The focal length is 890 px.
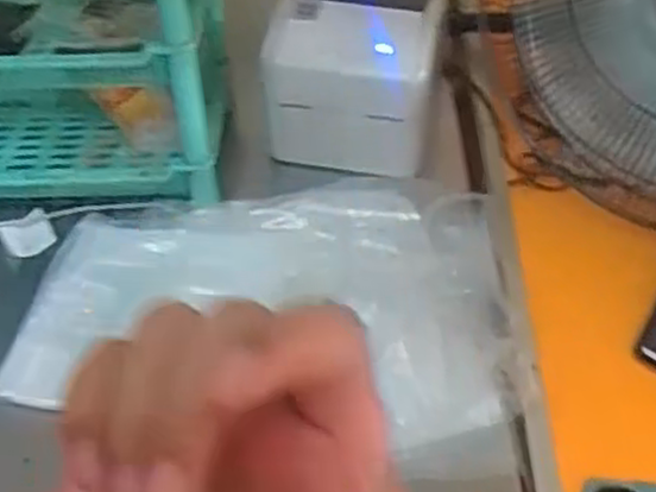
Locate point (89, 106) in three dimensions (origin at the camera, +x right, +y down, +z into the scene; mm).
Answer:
(-260, -154, 988)

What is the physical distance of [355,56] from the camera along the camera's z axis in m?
0.903

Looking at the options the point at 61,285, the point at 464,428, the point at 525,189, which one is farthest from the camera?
the point at 525,189

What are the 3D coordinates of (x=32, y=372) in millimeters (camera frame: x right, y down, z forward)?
(-249, 106, 789)

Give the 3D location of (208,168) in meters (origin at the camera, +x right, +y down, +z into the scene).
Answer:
(-0.118, -0.079, 0.896)

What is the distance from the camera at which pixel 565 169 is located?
0.921 metres

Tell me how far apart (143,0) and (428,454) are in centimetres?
53.5

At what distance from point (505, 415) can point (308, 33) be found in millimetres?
435

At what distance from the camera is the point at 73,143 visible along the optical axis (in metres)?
0.982

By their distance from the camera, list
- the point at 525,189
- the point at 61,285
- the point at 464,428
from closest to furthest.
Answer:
the point at 464,428 → the point at 61,285 → the point at 525,189

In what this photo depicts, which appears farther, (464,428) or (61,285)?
(61,285)

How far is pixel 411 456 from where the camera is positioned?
712 millimetres

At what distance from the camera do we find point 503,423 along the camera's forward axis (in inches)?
28.61

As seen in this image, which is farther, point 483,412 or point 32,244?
point 32,244

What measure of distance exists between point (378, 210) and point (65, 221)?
315mm

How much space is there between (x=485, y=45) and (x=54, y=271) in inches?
24.65

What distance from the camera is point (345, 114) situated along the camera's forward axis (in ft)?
3.035

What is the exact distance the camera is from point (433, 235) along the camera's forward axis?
88.5 cm

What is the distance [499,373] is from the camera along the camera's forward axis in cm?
76.7

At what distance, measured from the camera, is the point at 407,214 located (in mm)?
886

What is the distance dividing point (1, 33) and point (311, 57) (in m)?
0.309

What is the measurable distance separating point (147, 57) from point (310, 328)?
0.653 metres

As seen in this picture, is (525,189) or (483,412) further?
(525,189)
